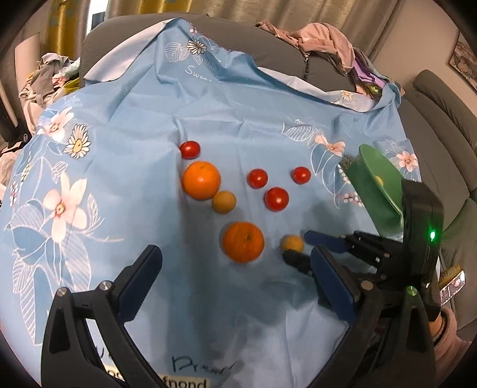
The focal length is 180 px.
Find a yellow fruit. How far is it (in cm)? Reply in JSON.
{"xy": [224, 201], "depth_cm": 20.2}
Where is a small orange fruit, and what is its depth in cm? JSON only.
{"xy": [201, 178], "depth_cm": 19.5}
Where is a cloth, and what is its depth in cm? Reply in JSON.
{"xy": [214, 318], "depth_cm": 12.9}
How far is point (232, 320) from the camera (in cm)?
12.8
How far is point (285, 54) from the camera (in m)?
0.473
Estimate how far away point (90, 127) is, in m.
0.196
